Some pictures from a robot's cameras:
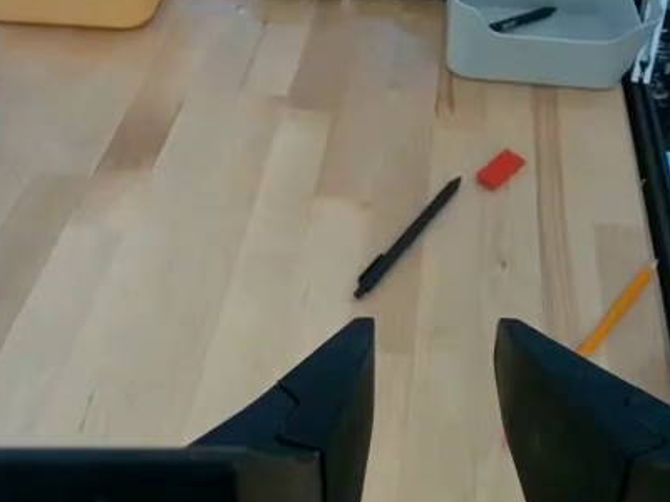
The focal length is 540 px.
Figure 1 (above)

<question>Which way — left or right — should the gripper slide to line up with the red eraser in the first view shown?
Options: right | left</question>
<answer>right</answer>
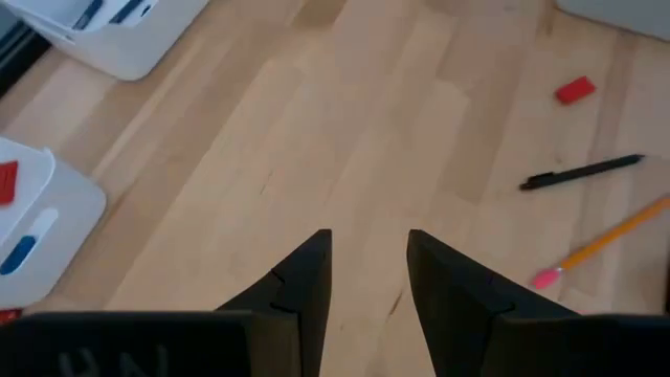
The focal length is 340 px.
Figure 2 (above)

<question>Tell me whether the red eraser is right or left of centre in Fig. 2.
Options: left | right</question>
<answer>left</answer>
